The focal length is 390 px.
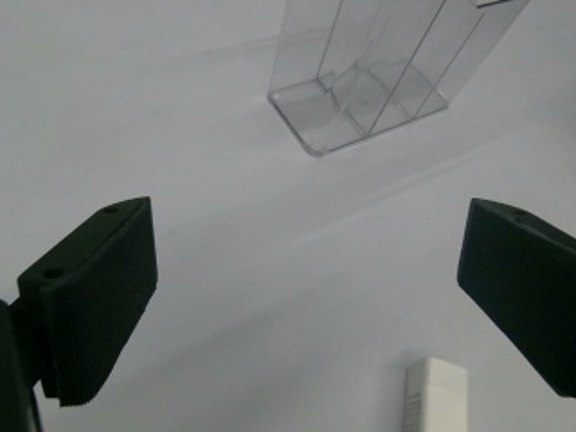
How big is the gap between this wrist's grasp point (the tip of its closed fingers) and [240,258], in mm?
92

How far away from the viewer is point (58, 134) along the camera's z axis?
0.212m

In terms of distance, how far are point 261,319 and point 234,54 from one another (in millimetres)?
187

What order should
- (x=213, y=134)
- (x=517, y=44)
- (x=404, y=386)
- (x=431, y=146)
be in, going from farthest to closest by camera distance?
(x=517, y=44) → (x=431, y=146) → (x=213, y=134) → (x=404, y=386)

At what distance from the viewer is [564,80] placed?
341 millimetres

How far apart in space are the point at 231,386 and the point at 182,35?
0.233m

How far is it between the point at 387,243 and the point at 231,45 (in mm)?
177

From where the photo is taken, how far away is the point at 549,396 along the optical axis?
0.192m

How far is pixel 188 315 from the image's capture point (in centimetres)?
17.6

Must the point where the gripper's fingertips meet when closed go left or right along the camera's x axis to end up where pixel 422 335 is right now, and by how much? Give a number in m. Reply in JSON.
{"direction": "right", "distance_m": 0.058}

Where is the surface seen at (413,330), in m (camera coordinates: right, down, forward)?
(0.062, 0.057, 0.195)

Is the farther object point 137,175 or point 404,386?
point 137,175

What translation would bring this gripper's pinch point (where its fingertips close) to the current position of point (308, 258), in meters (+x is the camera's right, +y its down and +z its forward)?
(0.002, 0.020, 0.092)

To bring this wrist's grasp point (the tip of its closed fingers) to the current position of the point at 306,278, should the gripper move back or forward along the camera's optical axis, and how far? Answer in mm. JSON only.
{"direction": "forward", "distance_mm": 86}

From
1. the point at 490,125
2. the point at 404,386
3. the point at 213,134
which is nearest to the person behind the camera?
the point at 404,386

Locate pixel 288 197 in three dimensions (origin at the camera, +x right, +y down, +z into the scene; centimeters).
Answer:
(0.0, -1.1, 22.1)

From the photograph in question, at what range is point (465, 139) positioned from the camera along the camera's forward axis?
0.275m

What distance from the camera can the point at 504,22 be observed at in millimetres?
229

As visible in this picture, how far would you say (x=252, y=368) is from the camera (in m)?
0.171

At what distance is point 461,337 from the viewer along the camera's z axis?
0.199 metres

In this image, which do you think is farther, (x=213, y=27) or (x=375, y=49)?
(x=213, y=27)

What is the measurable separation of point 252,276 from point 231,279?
0.035 feet

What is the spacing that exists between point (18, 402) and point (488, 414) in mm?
197

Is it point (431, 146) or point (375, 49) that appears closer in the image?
point (375, 49)

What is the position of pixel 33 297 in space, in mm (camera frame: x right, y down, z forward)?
(-42, 13, 63)

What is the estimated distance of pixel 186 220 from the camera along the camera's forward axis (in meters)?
0.201

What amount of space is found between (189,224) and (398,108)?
147 mm
